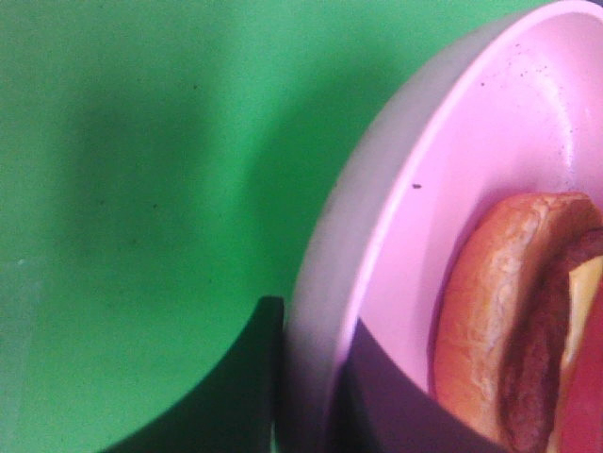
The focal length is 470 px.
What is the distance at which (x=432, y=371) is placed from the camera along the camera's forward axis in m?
0.154

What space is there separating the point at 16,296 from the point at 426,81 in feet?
0.408

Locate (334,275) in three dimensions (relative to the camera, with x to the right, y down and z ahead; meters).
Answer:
(0.006, 0.012, 0.084)

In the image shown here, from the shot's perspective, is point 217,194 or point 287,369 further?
point 217,194

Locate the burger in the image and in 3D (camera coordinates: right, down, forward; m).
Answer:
[509,322], at (0.060, 0.033, 0.136)

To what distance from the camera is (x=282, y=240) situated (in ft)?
0.611

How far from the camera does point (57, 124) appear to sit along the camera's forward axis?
13.6cm

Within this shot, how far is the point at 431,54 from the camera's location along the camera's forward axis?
0.736ft

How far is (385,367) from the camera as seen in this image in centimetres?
8.4

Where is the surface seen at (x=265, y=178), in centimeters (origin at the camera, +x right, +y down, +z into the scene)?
(-1.4, -1.1, 17.8)

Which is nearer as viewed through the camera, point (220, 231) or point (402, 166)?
point (402, 166)

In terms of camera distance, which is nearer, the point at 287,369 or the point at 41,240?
the point at 287,369

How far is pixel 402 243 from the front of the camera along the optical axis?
0.440 feet

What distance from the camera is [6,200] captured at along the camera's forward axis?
13.1 cm

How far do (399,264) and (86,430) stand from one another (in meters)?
0.112

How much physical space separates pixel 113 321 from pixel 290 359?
86 mm

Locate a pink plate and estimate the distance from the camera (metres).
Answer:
[443, 180], 0.140 metres

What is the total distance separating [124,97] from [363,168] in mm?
91

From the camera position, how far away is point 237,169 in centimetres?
17.1
